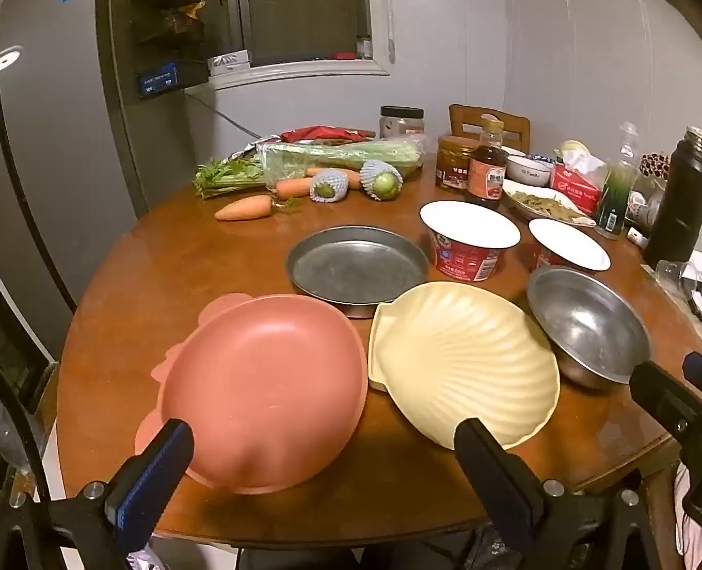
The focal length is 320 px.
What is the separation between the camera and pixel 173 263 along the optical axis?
1.156 feet

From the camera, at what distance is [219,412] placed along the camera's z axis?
0.184 m

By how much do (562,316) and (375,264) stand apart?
0.671 feet

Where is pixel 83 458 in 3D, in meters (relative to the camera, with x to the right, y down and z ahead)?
(-0.197, 0.120, 0.143)

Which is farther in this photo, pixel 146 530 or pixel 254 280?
pixel 254 280

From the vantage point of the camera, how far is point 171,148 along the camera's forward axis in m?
1.034

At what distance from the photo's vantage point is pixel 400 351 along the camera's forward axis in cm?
23.0

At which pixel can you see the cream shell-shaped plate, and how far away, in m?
[464,362], 0.225 m

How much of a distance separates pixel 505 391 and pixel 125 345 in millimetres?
328

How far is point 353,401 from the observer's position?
17.8cm

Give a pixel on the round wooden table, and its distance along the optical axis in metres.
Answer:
(139, 300), 0.294 metres

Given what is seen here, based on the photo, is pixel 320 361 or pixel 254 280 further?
pixel 254 280

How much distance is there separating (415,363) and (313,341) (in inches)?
3.03

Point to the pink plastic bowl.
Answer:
(262,388)

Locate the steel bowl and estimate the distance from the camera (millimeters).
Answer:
[588, 326], 257 millimeters

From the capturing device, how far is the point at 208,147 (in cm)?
129.3

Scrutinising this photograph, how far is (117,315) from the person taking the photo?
27.3cm

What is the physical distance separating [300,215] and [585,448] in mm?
430

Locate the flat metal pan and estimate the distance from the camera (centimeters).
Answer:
(355, 269), 32.5 centimeters

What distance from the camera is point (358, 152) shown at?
19.68 inches

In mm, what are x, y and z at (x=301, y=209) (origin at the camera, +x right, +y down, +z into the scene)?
(-72, -114, 464)

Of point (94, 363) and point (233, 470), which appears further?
point (94, 363)
